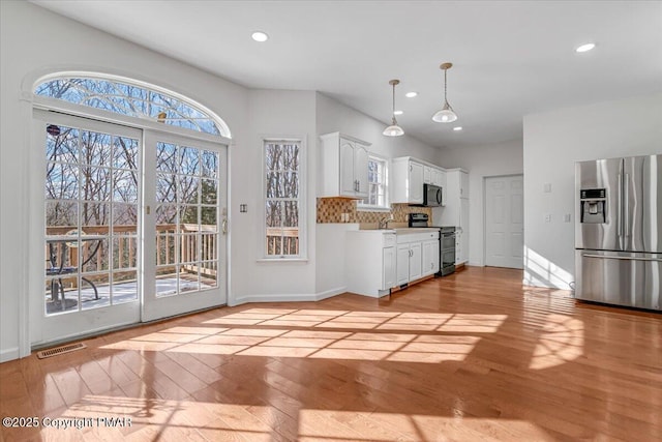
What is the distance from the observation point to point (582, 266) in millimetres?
4234

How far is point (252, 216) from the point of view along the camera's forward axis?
4230 mm

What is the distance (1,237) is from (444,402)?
11.2 ft

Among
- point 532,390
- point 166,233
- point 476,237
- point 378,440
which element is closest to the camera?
point 378,440

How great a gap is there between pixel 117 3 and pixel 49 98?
0.98 m

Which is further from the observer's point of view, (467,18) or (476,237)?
(476,237)

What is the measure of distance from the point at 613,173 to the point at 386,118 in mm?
3291

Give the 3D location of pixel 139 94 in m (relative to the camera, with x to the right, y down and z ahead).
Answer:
(-2.02, -1.33, 3.32)

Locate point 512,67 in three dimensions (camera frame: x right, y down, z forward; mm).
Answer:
(2135, -1800, 3707)

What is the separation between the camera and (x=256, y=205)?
4242mm

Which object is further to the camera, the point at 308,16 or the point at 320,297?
the point at 320,297

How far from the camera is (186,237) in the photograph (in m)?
3.70

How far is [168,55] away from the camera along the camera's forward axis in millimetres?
3420

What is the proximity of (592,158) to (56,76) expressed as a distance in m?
6.72

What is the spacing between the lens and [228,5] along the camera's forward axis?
104 inches

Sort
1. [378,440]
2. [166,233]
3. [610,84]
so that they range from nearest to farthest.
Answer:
[378,440]
[166,233]
[610,84]

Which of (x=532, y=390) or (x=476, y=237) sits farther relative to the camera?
(x=476, y=237)

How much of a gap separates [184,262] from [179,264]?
0.06 metres

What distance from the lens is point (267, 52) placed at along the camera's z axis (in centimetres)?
336

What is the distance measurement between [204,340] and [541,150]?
571 centimetres

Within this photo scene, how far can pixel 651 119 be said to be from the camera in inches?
176

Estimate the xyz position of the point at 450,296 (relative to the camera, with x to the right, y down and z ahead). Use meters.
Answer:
(1.74, 1.10, 4.60)

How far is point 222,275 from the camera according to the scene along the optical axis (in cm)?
405
